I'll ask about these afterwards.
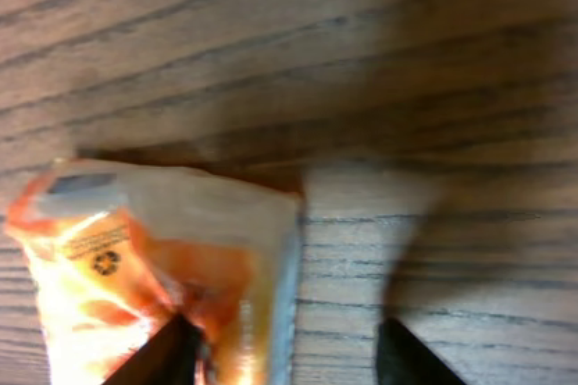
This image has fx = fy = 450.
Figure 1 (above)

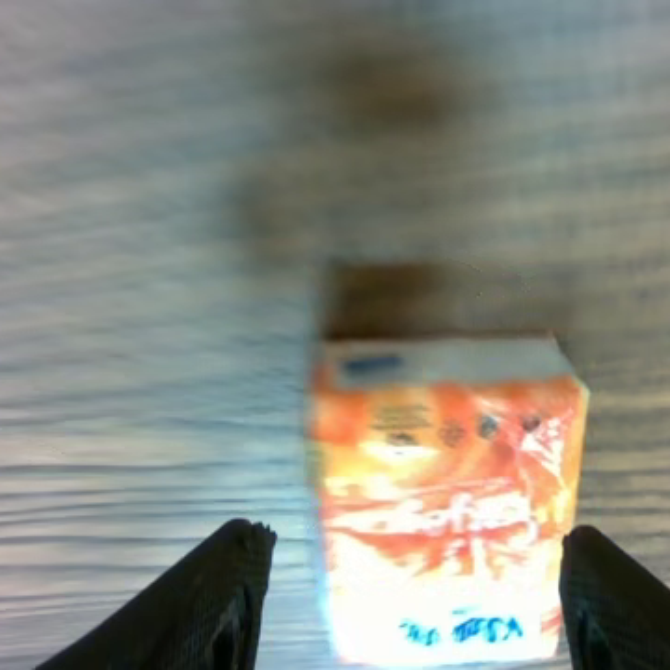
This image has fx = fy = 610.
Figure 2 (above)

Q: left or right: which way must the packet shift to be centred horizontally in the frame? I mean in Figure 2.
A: Left
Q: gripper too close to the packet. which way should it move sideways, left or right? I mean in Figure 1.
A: Right
